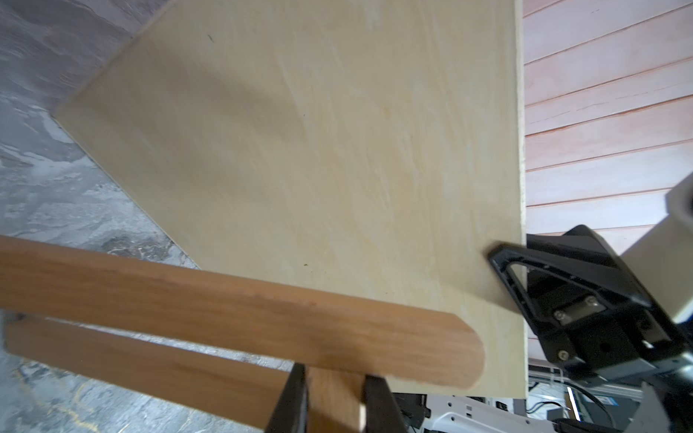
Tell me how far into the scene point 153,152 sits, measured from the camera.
182 mm from the camera.
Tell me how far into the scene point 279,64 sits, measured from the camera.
135 mm from the camera.
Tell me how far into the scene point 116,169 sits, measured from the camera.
198 mm from the camera.
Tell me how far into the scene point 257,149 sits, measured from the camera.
166 mm from the camera.
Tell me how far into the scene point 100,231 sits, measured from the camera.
196 mm from the camera.
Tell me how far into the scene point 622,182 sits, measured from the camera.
467 mm from the camera.
